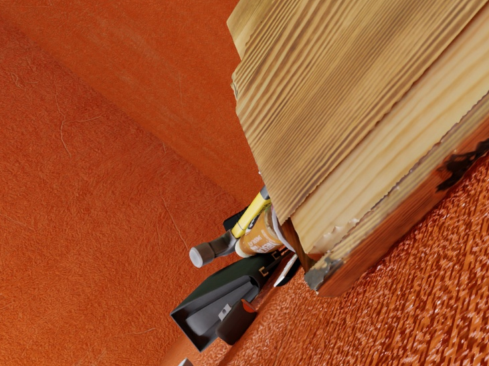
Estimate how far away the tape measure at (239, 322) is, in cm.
81.6
